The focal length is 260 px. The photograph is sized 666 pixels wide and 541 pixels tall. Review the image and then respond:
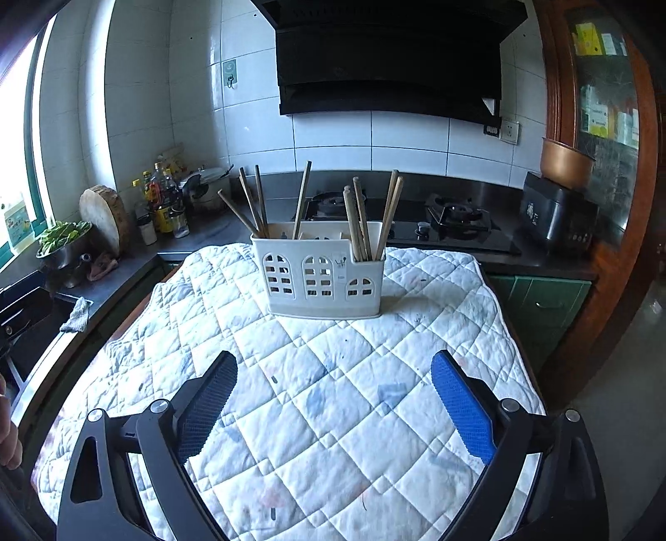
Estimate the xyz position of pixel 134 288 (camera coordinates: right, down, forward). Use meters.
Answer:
(-0.619, 0.015, 0.629)

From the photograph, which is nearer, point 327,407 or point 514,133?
point 327,407

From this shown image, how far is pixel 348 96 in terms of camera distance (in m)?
0.781

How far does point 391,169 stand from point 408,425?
0.992 metres

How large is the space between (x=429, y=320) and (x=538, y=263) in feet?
1.681

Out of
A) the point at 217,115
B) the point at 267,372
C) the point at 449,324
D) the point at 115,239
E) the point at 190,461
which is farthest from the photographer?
the point at 217,115

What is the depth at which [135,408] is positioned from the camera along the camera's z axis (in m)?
0.258

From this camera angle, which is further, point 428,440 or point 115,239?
point 115,239

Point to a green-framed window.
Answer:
(25, 125)

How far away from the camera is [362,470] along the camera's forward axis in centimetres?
21.6

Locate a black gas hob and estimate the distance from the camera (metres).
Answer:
[454, 229], 0.757 metres

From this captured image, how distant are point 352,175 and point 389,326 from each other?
2.631ft

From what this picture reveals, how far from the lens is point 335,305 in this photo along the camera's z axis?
402 millimetres

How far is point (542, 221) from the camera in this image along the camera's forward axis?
624mm

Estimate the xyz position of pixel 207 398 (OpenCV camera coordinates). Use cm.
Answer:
(-4.7, 4.3, 8.1)

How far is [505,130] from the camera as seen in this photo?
0.770 metres

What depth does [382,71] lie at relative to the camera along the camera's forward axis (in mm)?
682

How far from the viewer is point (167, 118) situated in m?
0.887

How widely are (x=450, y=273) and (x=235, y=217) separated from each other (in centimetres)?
78.4
